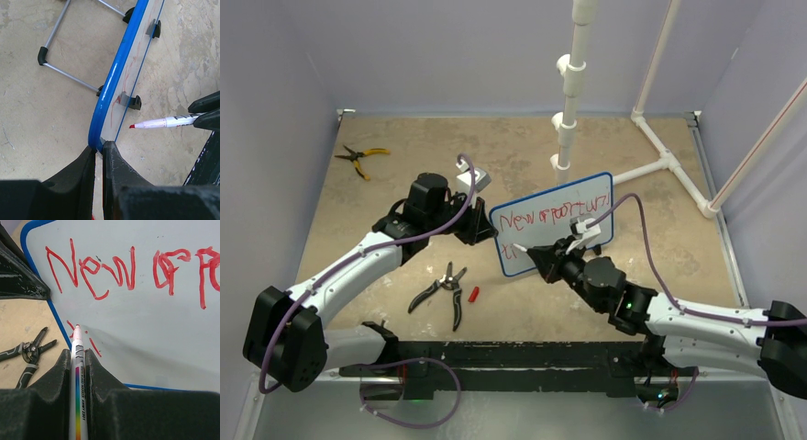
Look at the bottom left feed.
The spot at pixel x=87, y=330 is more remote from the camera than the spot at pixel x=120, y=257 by 6.2 cm.
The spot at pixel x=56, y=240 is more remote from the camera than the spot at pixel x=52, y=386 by 8.5 cm.
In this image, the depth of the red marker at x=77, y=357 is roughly 14.6 cm.
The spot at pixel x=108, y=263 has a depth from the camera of 16.5 cm.
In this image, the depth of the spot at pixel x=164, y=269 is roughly 15.7 cm.
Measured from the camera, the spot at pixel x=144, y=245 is 14.9 cm away.
